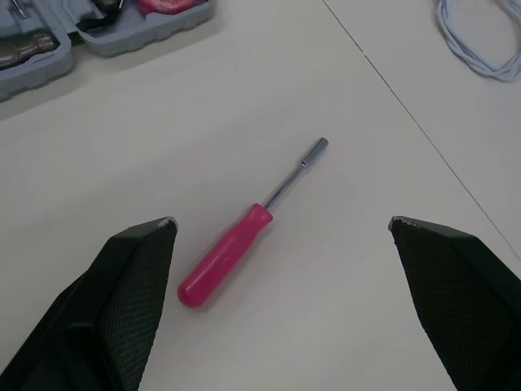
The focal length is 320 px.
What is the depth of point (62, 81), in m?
0.23
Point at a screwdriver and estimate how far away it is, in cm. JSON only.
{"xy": [194, 291], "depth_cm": 20.4}
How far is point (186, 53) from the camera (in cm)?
25.9
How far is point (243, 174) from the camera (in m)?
0.25
